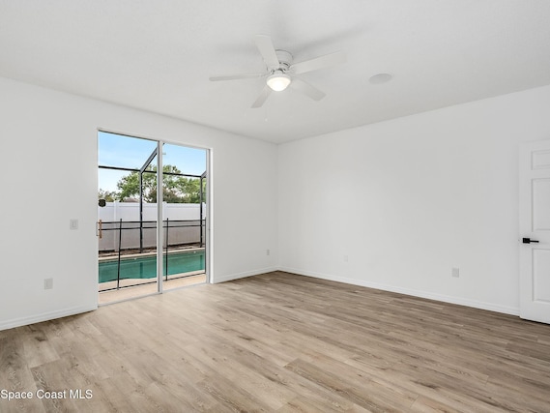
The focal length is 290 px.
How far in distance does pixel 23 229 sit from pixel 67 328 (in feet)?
4.05

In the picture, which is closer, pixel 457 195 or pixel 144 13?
pixel 144 13

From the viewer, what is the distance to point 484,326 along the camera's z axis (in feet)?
10.6

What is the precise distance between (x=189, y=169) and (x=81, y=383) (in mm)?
3499

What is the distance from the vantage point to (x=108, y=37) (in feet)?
7.94

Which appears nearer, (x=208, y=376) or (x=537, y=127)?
(x=208, y=376)

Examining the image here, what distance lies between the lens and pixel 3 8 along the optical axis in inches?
81.2

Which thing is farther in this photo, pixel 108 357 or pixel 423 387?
pixel 108 357

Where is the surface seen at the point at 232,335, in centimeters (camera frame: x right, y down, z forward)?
(-45, 135, 300)

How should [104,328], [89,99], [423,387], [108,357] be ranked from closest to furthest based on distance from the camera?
[423,387], [108,357], [104,328], [89,99]

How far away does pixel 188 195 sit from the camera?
4.99 metres

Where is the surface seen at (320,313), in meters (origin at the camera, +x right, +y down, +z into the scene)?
(0.57, 1.36, 3.64)

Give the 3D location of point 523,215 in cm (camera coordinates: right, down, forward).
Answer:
(298, 10, 349)

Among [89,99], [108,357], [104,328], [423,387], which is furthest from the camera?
[89,99]

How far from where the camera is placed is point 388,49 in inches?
105

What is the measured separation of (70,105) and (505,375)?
5.27 meters

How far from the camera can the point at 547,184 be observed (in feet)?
11.0

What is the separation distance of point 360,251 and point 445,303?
1.44 metres

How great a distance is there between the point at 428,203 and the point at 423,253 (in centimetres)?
75

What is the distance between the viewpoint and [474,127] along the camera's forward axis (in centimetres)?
393

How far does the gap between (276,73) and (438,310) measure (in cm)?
350

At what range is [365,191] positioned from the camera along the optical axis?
499cm

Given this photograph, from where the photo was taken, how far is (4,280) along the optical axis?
312 centimetres
